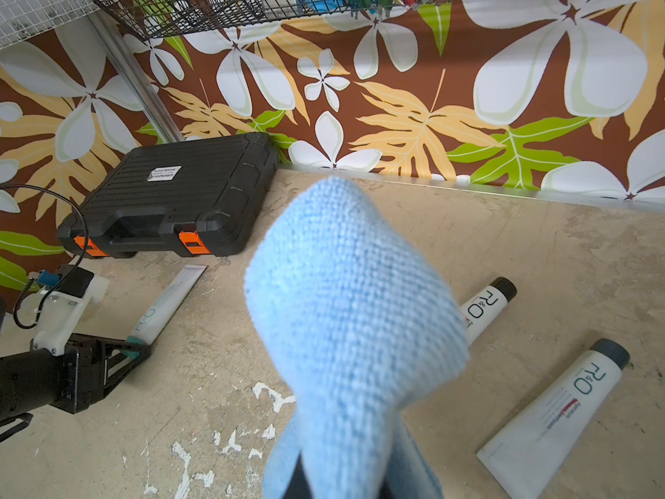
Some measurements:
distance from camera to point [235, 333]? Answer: 15.8 inches
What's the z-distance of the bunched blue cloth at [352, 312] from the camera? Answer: 2.3 inches
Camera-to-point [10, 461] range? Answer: 14.2 inches
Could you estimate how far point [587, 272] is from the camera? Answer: 13.9 inches
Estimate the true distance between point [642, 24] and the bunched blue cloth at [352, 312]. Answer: 18.7 inches
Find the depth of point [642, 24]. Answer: 11.8 inches
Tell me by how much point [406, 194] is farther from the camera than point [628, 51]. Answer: 7.4 inches
